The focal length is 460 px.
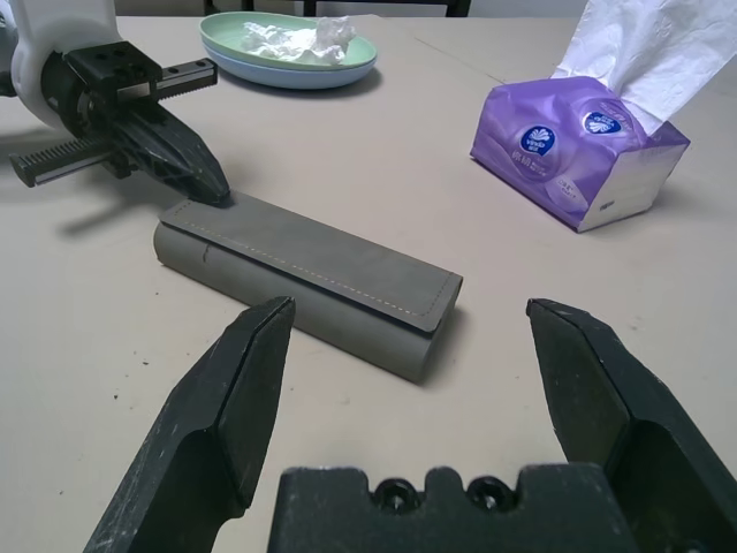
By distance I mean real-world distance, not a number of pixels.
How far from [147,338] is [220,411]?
143mm

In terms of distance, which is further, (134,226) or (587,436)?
(134,226)

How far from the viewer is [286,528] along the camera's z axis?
5.6 centimetres

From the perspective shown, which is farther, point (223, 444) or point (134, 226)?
point (134, 226)

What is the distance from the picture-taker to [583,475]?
62 mm

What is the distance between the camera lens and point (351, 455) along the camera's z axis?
17.4cm

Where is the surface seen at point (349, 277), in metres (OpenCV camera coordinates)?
(-0.006, 0.000, 0.215)

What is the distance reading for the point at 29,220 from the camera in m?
0.25

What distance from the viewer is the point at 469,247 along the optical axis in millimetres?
291

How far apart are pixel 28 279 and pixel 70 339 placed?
50mm

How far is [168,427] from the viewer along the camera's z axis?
75 millimetres

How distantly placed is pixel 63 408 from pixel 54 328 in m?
0.04

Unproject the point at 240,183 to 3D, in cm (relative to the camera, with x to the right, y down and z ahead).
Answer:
(-8.5, -6.4, 31.3)

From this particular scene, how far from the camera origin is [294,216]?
0.814ft

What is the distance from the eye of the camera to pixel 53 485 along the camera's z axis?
151mm

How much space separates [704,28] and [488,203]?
0.17 metres

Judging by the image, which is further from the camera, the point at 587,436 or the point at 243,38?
the point at 243,38
